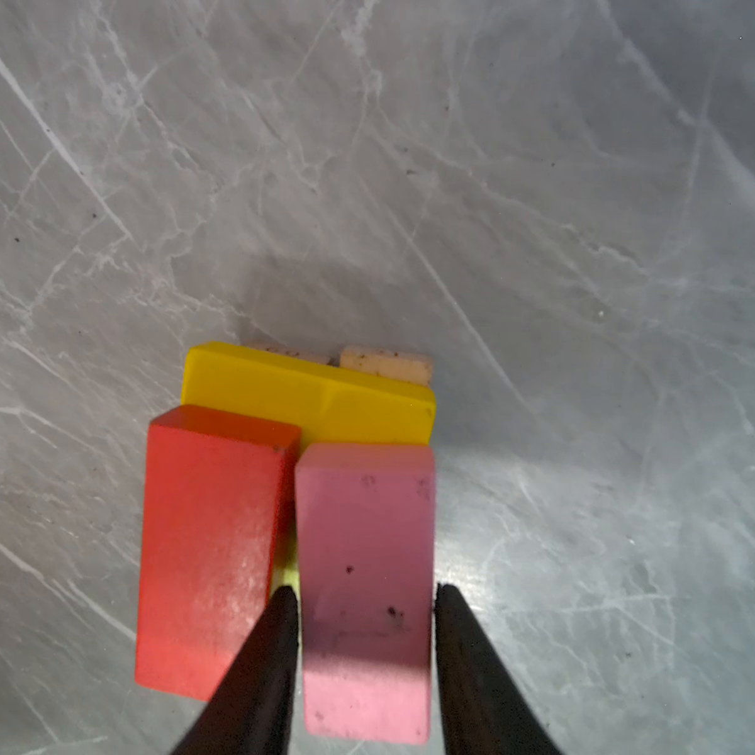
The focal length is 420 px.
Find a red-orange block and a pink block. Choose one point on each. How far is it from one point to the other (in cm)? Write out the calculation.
Red-orange block: at (218, 457), depth ≈ 8.8 cm
Pink block: at (365, 489), depth ≈ 8.4 cm
Gap across the image ≈ 3.1 cm
Depth gap = 8.8 − 8.4 = 0.4 cm
Distance = √(gap across the image² + depth gap²) = √(3.1² + 0.4²) = 3.1 cm
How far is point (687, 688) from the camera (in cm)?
13.3
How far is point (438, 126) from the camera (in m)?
0.115
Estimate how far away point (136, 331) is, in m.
0.132
